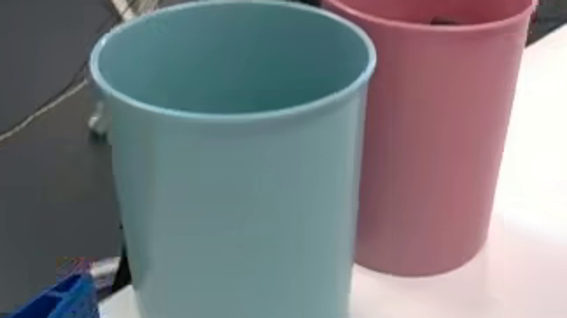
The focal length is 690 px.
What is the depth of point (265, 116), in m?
0.34
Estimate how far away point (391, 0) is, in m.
0.59
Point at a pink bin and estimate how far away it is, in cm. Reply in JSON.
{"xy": [433, 124], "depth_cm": 48.6}
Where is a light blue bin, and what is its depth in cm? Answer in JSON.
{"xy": [242, 194], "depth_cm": 36.0}
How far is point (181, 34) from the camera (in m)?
0.46
